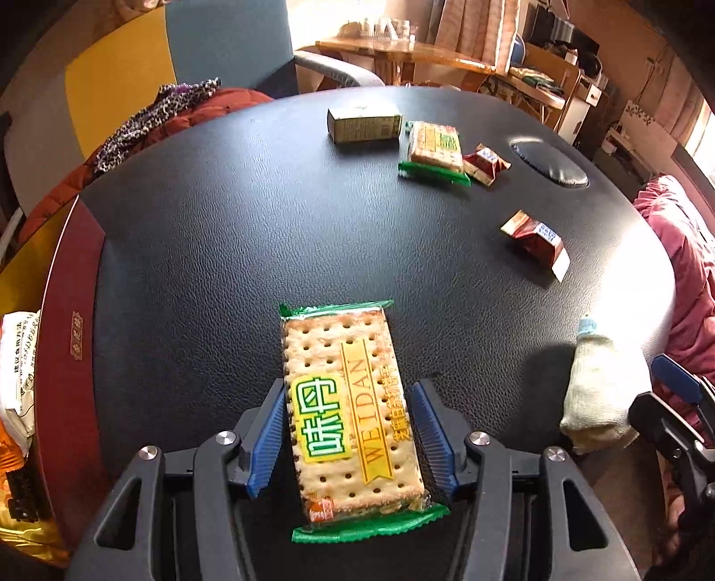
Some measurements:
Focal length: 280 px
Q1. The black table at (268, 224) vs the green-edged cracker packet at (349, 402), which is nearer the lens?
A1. the green-edged cracker packet

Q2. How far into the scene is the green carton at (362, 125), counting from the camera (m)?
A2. Its depth is about 0.225 metres.

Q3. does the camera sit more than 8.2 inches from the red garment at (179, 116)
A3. yep

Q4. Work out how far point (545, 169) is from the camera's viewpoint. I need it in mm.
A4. 258 millimetres from the camera.

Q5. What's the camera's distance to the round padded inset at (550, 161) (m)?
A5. It's roughly 0.274 metres from the lens.

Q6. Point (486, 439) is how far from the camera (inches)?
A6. Maybe 2.9 inches.

